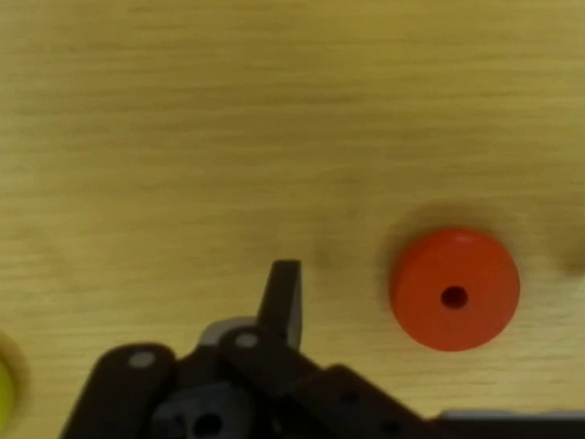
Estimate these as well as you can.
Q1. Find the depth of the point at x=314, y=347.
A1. 184 mm

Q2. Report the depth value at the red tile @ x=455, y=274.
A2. 161 mm

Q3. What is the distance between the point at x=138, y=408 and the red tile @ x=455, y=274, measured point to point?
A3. 96 mm

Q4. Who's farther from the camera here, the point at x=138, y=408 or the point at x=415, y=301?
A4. the point at x=415, y=301

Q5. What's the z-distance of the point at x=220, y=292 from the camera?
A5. 179 mm

